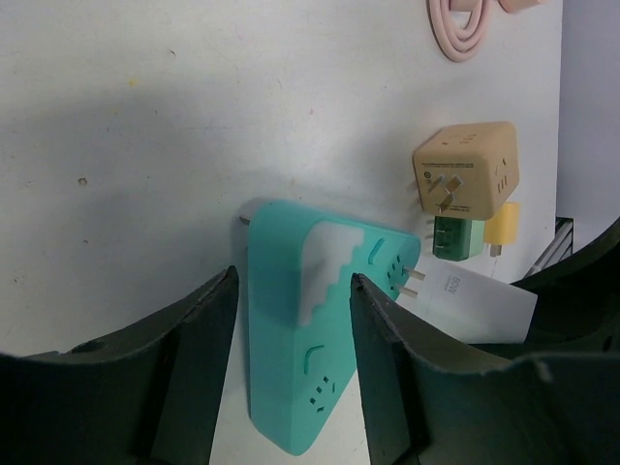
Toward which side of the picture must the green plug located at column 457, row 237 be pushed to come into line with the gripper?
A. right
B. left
B.
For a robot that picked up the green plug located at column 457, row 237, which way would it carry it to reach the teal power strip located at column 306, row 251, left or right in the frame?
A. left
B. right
A.
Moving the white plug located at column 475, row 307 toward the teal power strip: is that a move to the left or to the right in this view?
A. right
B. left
B.
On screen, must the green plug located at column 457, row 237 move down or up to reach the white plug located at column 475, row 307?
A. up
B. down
B.
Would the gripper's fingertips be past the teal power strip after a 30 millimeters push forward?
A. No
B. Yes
B.
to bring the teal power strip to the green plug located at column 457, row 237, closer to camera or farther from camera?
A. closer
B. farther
B.
